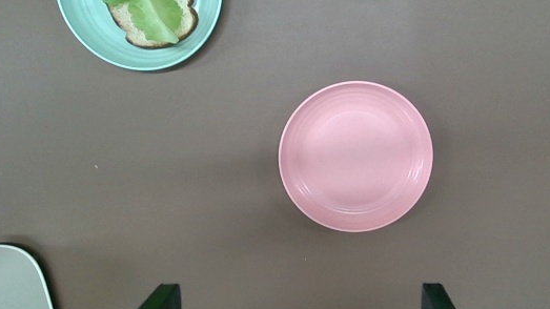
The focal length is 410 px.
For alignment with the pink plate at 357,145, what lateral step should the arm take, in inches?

right by 1.9

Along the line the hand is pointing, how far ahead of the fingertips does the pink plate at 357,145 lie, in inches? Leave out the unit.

15.0

